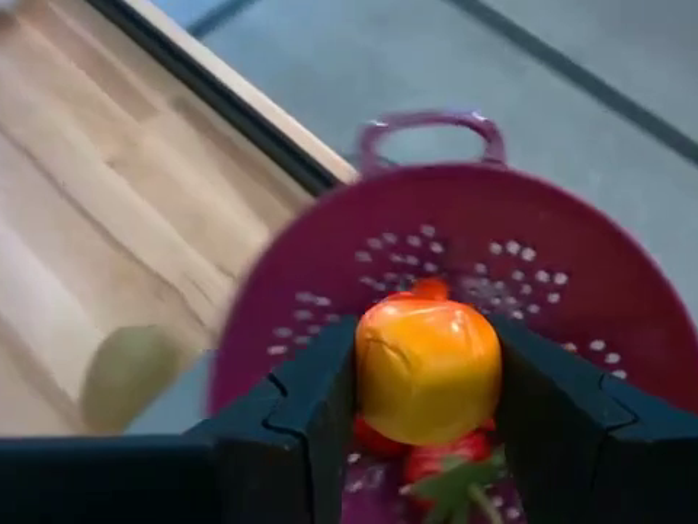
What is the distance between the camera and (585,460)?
6.2 centimetres

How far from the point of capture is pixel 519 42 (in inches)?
60.20

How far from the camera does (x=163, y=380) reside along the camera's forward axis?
1.043 ft

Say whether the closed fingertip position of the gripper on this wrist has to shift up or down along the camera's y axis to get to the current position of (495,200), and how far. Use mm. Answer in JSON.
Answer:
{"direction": "up", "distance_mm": 40}

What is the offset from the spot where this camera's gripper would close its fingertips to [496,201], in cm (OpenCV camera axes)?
(3.5, -4.0, 6.3)

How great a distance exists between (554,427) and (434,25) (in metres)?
1.721

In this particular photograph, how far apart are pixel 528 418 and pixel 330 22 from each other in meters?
1.710

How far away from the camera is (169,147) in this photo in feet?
1.370

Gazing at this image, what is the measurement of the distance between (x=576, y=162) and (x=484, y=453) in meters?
1.407

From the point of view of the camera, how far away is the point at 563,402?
67 millimetres

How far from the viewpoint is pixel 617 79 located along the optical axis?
57.57 inches

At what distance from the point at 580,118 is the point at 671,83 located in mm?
354

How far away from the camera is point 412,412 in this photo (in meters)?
0.086

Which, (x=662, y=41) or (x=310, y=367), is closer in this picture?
(x=310, y=367)

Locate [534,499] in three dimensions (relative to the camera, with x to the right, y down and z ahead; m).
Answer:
(0.032, 0.041, 0.079)

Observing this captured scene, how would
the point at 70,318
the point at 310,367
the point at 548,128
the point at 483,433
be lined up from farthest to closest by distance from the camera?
the point at 548,128 → the point at 70,318 → the point at 483,433 → the point at 310,367

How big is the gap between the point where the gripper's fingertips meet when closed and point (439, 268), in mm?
88

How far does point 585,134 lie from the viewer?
1393mm

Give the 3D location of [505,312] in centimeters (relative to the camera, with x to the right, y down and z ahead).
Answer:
(6.4, 2.1, 19.0)

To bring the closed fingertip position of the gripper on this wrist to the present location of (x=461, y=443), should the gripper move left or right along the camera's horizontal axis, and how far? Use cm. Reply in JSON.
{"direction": "right", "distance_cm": 1.9}

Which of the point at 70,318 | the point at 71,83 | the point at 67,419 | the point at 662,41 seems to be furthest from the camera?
the point at 662,41

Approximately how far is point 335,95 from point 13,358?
50.04 inches

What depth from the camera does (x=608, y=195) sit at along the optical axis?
51.81 inches

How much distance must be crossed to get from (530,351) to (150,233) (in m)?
0.362

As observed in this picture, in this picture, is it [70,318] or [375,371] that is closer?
[375,371]

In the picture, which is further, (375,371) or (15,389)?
(15,389)

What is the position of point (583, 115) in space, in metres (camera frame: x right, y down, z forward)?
(0.731, -0.455, 1.417)
